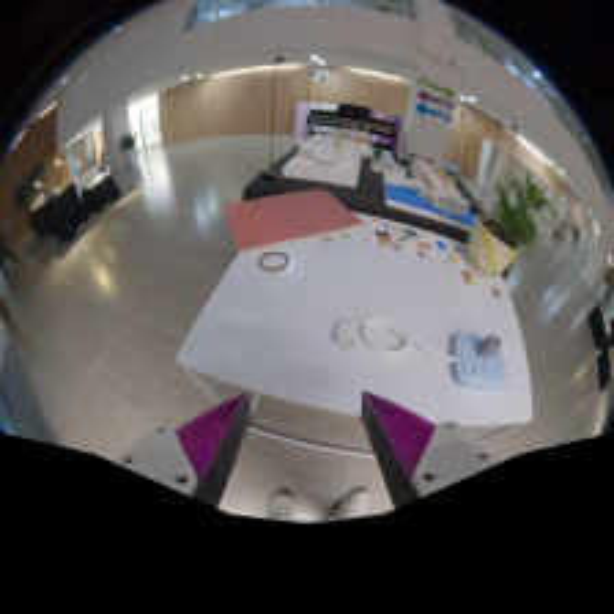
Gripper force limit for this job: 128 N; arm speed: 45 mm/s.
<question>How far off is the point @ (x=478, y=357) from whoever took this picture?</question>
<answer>Measured from the camera, the point @ (x=478, y=357) is 38.5 centimetres away.</answer>
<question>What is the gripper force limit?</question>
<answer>128 N</answer>
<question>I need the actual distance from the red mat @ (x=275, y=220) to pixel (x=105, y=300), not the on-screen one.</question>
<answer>The actual distance between the red mat @ (x=275, y=220) and pixel (x=105, y=300) is close to 166.7 centimetres.</answer>
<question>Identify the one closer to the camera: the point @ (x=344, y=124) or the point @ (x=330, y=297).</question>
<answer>Looking at the point @ (x=344, y=124) and the point @ (x=330, y=297), the camera sits closer to the point @ (x=330, y=297).</answer>
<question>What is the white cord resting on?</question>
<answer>the white table</answer>
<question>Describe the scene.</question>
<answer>A gripper with purple ridged finger pads faces a white table in a large, bright indoor hall. On the table are a reddish flat sheet, a ring, many small colourful pieces, a potted plant and a light blue device with a white cord. Behind it are beds or dark-framed displays with bedding-like items, and a wood-panelled wall.</answer>
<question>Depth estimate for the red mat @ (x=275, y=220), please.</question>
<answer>Relative to the camera, the red mat @ (x=275, y=220) sits at a depth of 65.8 centimetres.</answer>
